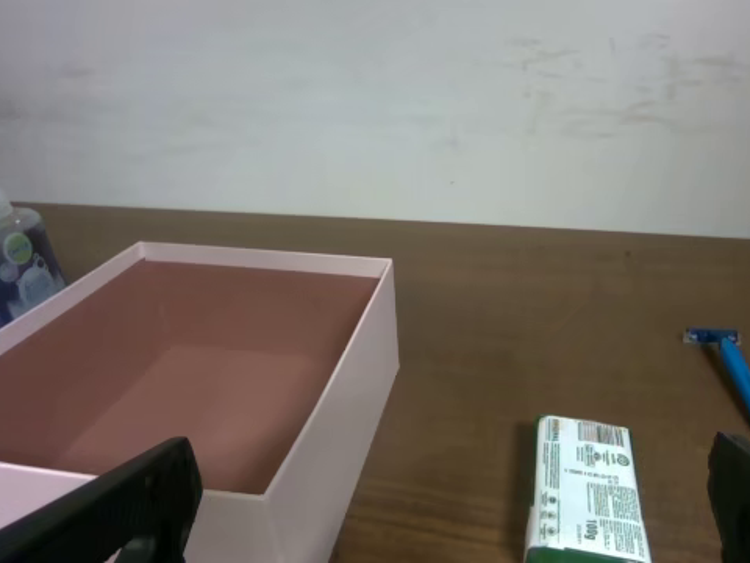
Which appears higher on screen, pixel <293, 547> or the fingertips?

the fingertips

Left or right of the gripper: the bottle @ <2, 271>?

left

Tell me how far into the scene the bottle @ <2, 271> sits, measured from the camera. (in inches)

14.7

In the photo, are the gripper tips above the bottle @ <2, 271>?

no

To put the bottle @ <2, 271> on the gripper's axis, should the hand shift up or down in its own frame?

down

